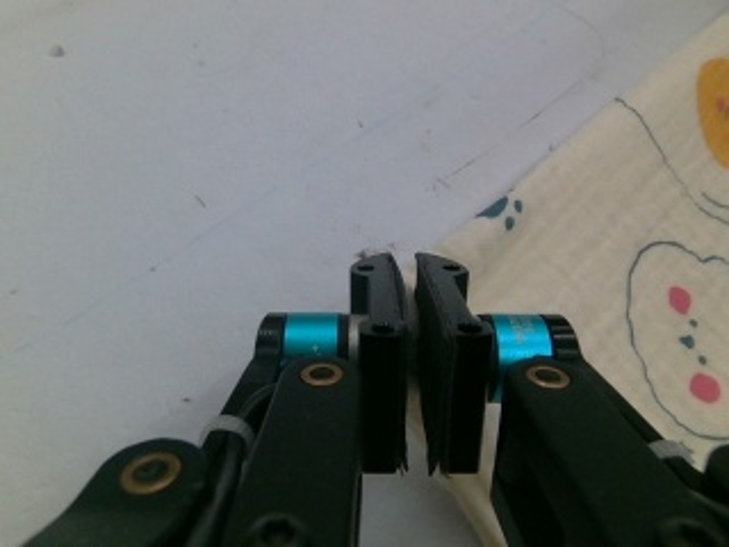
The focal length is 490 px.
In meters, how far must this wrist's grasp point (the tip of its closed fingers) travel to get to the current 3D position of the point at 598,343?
0.058

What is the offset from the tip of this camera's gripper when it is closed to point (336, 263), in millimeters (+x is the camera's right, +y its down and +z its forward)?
(-17, -10, 40)

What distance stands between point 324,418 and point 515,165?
0.147 meters

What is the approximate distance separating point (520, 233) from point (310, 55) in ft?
0.387

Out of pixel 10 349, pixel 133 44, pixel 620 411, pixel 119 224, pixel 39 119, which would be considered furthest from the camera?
pixel 133 44

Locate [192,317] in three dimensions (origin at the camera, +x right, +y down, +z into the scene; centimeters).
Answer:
(-4.9, 1.3, 13.9)

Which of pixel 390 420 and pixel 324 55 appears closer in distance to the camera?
pixel 390 420

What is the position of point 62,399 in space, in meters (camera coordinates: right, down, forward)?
(-0.078, 0.033, 0.124)

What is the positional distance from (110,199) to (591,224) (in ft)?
0.520

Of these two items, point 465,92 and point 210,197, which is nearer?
point 210,197

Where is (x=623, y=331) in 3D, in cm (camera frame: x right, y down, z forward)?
(7.0, 1.6, 13.4)

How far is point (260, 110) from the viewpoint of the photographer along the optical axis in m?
0.187

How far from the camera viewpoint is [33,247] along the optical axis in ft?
0.485

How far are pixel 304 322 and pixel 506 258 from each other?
0.083 meters

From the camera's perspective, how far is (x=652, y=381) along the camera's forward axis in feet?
0.402

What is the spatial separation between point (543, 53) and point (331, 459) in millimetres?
221

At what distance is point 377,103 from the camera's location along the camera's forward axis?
0.633 feet

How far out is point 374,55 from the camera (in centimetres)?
20.9

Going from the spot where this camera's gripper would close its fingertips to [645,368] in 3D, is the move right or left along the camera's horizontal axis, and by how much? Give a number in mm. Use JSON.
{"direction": "right", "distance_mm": 63}

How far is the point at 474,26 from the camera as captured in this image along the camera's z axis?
0.744 feet

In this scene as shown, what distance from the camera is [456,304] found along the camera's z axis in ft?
0.285

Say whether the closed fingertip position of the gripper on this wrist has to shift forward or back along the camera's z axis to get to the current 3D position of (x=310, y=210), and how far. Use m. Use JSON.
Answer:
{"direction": "forward", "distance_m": 0.050}

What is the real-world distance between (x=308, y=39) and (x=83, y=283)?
0.452 ft

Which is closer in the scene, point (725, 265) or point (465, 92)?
point (725, 265)

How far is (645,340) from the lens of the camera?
0.133 metres

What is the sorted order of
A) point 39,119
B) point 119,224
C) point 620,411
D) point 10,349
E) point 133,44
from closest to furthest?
point 620,411 → point 10,349 → point 119,224 → point 39,119 → point 133,44

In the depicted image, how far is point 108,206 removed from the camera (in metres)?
0.158
